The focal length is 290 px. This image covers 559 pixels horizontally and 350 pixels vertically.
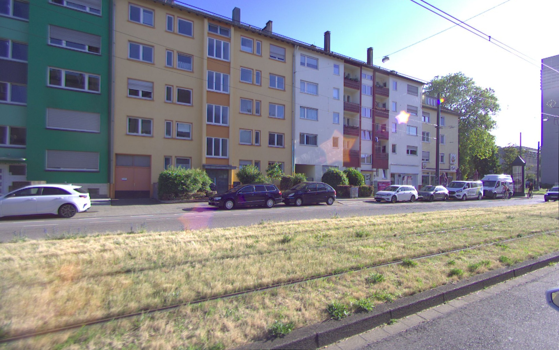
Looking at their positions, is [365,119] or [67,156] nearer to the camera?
[67,156]

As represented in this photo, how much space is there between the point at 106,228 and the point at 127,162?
15.8 m

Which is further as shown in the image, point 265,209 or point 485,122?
point 485,122

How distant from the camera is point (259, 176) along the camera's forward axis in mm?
24275

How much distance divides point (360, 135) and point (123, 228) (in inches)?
1339

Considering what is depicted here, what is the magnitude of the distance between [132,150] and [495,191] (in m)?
39.1

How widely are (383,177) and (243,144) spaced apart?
65.9 ft

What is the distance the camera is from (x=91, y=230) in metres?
8.49

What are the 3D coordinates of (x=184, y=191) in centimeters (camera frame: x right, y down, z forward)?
(-815, 116, 2398)

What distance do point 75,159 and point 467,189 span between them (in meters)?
36.3

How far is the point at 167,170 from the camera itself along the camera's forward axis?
19.6 m

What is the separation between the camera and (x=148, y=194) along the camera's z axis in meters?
23.3

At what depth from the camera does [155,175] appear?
2348 centimetres

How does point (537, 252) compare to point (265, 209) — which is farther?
point (265, 209)

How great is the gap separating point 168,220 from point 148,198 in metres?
11.2

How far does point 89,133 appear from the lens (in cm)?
2113

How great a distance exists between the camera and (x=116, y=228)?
28.4ft

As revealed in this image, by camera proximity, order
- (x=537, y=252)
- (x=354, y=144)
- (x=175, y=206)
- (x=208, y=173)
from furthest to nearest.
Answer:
(x=354, y=144), (x=208, y=173), (x=175, y=206), (x=537, y=252)

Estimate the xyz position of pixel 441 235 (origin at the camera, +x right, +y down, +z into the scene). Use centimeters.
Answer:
(380, 134, 682)

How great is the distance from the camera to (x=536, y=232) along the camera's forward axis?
7.45 m

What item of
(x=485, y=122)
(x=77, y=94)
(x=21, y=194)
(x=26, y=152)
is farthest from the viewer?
(x=485, y=122)

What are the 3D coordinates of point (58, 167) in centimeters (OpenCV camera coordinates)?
(-1571, -66, 2018)

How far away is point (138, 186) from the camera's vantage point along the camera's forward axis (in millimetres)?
22962
